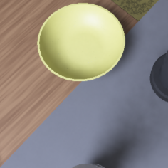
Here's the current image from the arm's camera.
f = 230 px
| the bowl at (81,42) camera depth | 0.433 m |
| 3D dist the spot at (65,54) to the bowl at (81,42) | 0.036 m |
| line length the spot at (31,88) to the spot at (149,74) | 0.205 m |
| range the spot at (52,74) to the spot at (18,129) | 0.109 m |
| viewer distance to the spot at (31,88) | 0.422 m |
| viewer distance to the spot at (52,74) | 0.425 m |
